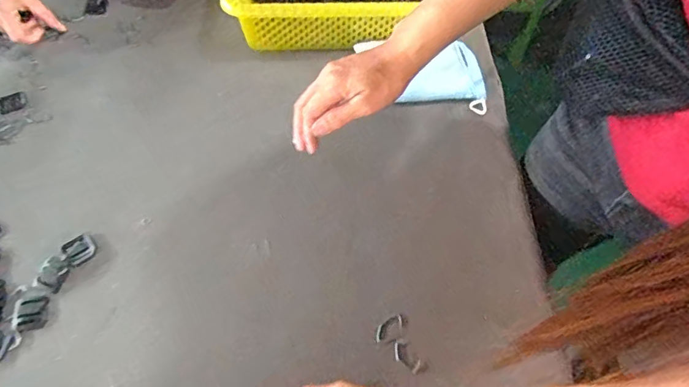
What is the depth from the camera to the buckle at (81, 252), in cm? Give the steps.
Edge pixels: (64, 259), (96, 241)
Physical size across the view: about 3.9 cm
Size in pixels = sqrt((96 - 64)^2 + (259 - 241)^2) = 37 px
Focal length: about 470 px
Depth = focal length * physical size / size in pixels = 470 * 3.9 / 37 = 49.5 cm
